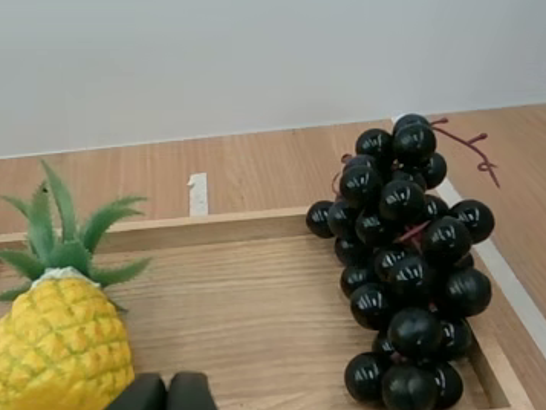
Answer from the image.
What's the as-the-crow-flies distance from the yellow pineapple at pixel (57, 352) to the spot at pixel (152, 40)? Answer in m. Roughly is fine. 0.29 metres.
I want to know how far the yellow pineapple at pixel (57, 352) is from the camera. Answer in m. Roughly is fine. 0.21 metres.
Looking at this photo, would you say the wooden tray at pixel (248, 326) is nearer to the camera than the spot at pixel (113, 363)? No.
Give the depth of the spot at pixel (195, 285) relative to the camera. Answer in m. Roughly is fine. 0.32 metres.
Out of the spot at pixel (28, 407) and the spot at pixel (225, 259), which is closer in? The spot at pixel (28, 407).
